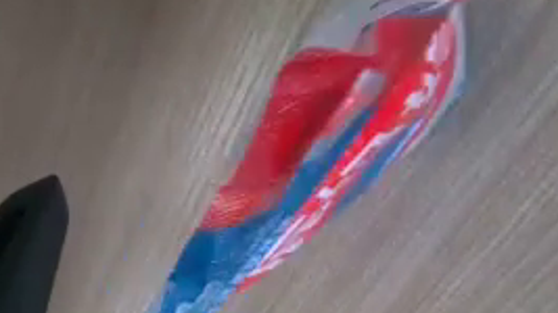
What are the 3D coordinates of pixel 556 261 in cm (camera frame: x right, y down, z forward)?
(11.7, 4.5, 28.2)

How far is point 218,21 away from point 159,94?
0.158ft

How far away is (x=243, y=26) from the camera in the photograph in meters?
0.30

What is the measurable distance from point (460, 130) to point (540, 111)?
0.101 feet

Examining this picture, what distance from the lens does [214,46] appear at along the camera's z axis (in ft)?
1.00

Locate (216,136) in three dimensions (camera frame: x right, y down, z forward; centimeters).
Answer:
(-2.9, -0.9, 32.1)

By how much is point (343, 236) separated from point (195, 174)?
79 millimetres

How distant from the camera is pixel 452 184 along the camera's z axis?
28.8cm

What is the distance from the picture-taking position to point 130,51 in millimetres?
324

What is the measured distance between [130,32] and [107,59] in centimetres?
2.0

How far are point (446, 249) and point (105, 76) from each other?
18.0 centimetres

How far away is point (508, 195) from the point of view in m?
0.28

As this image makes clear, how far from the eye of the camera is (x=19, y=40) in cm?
34.8

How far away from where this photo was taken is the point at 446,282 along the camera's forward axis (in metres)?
0.30

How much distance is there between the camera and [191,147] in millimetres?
329

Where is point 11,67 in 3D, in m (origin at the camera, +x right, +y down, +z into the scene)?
(-0.138, -0.045, 0.357)

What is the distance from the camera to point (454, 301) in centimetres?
30.4

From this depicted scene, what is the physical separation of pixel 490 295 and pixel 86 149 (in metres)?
0.21
